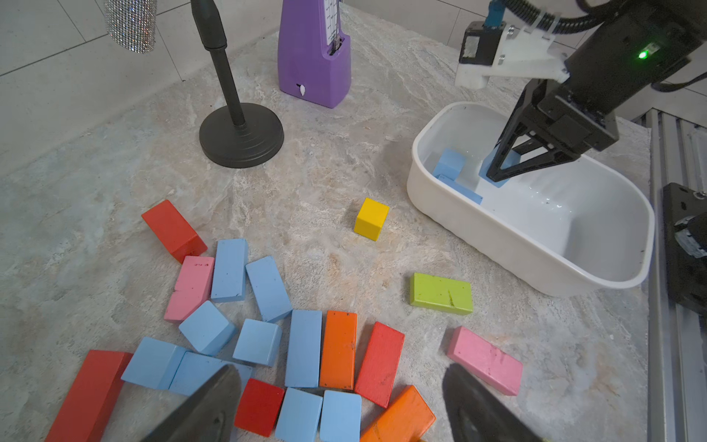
> Could you estimate how far pixel (340, 353) is from the camera? [cm] Use a full sentence.
Looking through the camera, pixel (340, 353) is about 21.2 cm away.
> Tell me the distance between pixel (541, 195) and the white tub at (535, 245). [cm] Use a full sentence.
Going straight from pixel (541, 195) to the white tub at (535, 245) covers 15.5 cm.
> What's the range from the camera to the white tub at (535, 245)? [cm] Use a full sentence.
From the lens, the white tub at (535, 245) is about 22.2 cm away.
> Compute the depth of pixel (507, 254) in camera coordinates. [cm] Use a full sentence.
The depth of pixel (507, 254) is 25.5 cm.
> How far from the camera would you say pixel (181, 25) is? [cm] Use a full sentence.
In camera coordinates, pixel (181, 25) has a depth of 39.0 cm.
> Next: depth of pixel (541, 195) minus depth of pixel (187, 401). [cm] Use a full sentence.
Depth-wise, pixel (541, 195) exceeds pixel (187, 401) by 25.8 cm.
> What's the distance from my viewpoint to pixel (142, 157)? [cm] Use a full sentence.
From where the picture was taken, pixel (142, 157) is about 31.7 cm away.
> Find the distance between pixel (199, 269) and the camera. [cm] Use a full sentence.
From the lens, pixel (199, 269) is about 23.9 cm away.
